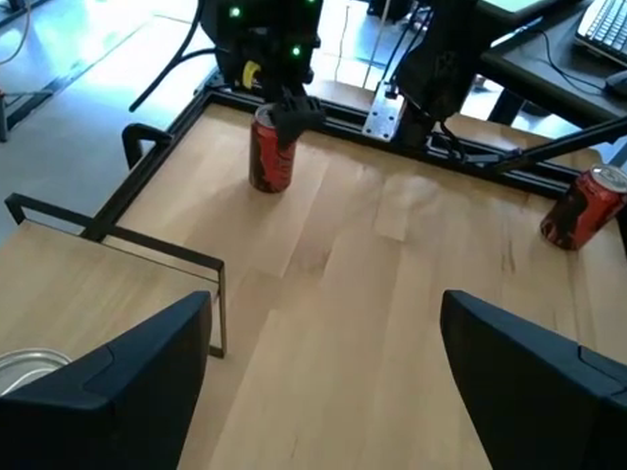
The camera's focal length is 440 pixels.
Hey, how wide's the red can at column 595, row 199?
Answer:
6.4 cm.
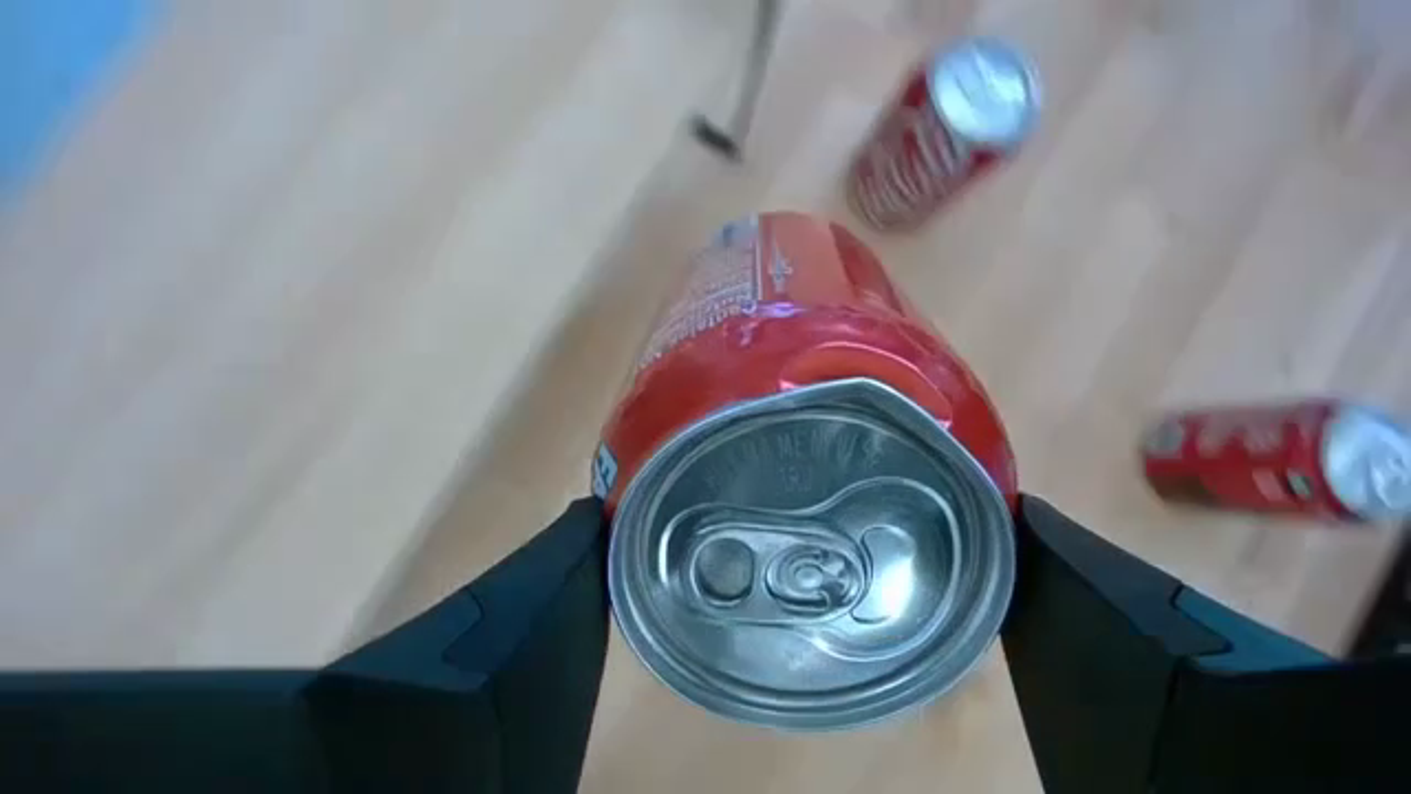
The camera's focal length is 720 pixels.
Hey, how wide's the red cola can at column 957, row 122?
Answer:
5.6 cm.
